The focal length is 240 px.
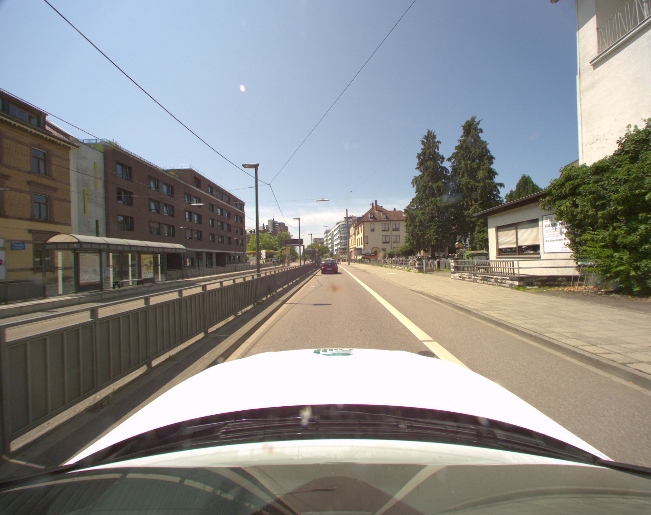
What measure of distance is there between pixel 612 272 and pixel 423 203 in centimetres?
2252

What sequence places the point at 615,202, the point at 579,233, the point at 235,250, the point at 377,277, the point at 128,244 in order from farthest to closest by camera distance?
the point at 235,250
the point at 377,277
the point at 128,244
the point at 579,233
the point at 615,202

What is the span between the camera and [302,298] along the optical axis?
9055 mm

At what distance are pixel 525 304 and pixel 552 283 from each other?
10.5 ft

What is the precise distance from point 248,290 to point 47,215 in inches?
1006

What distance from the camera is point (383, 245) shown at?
221 ft

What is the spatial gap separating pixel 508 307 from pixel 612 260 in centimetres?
367

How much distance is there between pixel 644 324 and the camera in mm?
4451

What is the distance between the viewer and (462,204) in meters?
27.3

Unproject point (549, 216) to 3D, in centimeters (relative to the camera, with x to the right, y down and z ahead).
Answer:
(856, -151, 950)

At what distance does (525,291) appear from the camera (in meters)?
8.38

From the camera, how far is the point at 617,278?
6662 millimetres

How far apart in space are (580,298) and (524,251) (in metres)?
5.41

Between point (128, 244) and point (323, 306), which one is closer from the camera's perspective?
point (323, 306)

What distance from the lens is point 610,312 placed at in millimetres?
5288

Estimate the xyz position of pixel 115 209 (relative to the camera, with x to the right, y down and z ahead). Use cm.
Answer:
(-2316, -498, 2626)

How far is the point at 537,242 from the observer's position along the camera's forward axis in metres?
10.3

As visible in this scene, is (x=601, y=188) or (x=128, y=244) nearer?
(x=601, y=188)

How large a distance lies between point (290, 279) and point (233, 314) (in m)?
7.80

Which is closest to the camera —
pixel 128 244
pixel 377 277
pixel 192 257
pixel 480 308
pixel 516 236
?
pixel 480 308

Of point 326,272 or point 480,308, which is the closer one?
point 480,308

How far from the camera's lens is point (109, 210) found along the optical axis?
83.9ft

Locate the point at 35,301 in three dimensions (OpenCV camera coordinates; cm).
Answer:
(-1130, 171, 935)
